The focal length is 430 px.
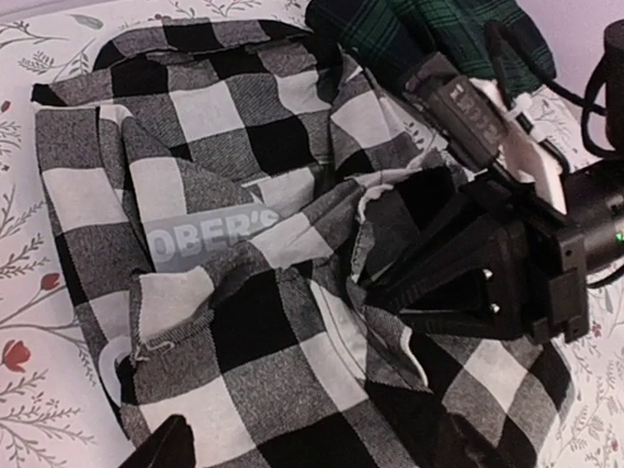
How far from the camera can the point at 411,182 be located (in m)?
0.239

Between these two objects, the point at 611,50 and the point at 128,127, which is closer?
the point at 611,50

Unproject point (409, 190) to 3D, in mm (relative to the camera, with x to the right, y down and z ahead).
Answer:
(55, -25, 240)

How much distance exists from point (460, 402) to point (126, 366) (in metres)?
0.161

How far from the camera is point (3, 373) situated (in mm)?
163

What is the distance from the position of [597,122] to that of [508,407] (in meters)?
0.510

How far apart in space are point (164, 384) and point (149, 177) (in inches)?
4.04

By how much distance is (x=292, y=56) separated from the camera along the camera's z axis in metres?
0.308

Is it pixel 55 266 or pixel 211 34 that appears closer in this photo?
pixel 55 266

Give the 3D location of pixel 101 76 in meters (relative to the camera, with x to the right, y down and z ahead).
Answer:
(-0.126, -0.093, 0.226)

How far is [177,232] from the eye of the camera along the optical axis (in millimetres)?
210

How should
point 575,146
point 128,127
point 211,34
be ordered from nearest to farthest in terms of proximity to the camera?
1. point 128,127
2. point 211,34
3. point 575,146

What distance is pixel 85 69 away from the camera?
9.76 inches

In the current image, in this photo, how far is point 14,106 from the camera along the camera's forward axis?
8.50 inches

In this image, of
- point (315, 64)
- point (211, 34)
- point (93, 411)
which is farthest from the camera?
point (315, 64)

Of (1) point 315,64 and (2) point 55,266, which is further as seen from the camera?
(1) point 315,64

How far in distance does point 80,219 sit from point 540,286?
0.714ft

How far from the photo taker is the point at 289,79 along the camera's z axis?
11.80 inches

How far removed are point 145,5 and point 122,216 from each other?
0.193m

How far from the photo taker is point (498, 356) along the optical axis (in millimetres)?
230

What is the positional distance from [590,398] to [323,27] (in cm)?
40.1

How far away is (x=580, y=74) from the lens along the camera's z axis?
53.8cm

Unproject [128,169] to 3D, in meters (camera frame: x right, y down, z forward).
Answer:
(-0.098, -0.034, 0.216)
